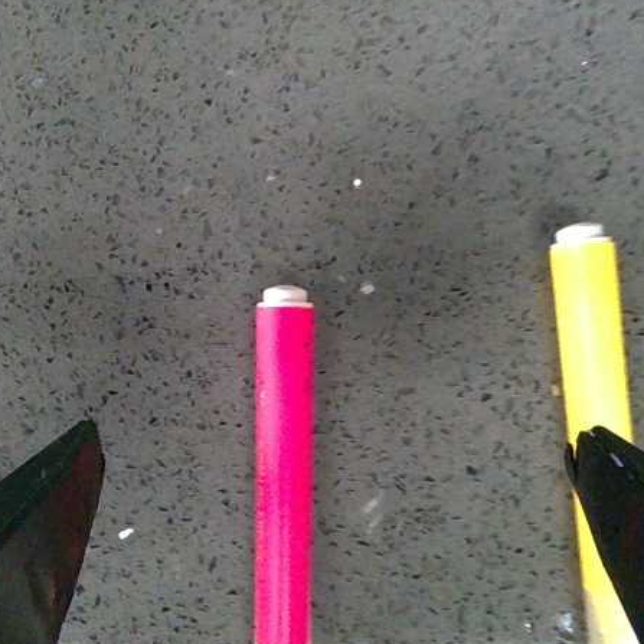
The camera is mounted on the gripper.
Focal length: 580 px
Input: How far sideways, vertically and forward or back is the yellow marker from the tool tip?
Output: Right: 7.1 cm, up: 0.6 cm and forward: 5.7 cm
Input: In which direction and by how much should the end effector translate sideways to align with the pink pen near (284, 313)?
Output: Left: 0.7 cm
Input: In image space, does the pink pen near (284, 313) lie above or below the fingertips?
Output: Above
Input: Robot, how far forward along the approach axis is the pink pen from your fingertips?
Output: 5.8 cm
